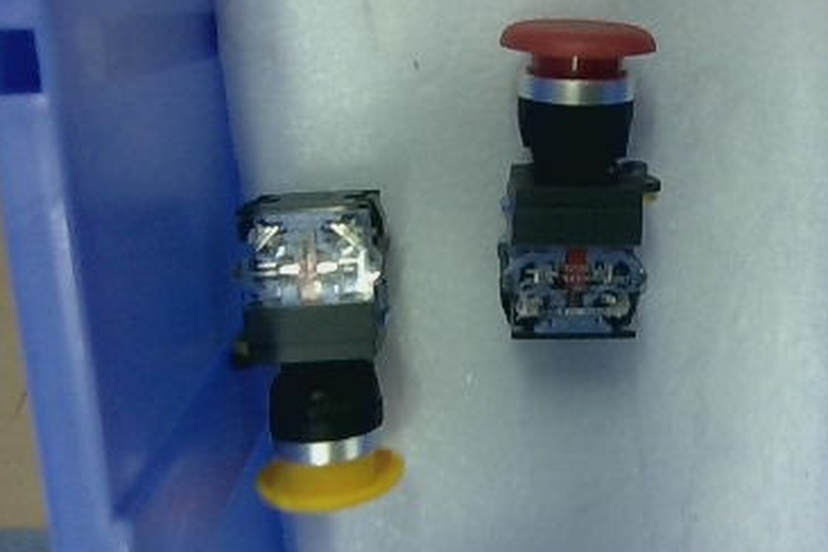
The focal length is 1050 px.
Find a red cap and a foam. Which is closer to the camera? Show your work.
Red cap: at (566, 46), depth ≈ 24.6 cm
Foam: at (616, 510), depth ≈ 30.0 cm
Comparison: 24.6 < 30.0
Closer to the camera: red cap
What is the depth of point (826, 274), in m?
0.293
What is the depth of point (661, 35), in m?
0.275
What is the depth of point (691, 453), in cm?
30.0
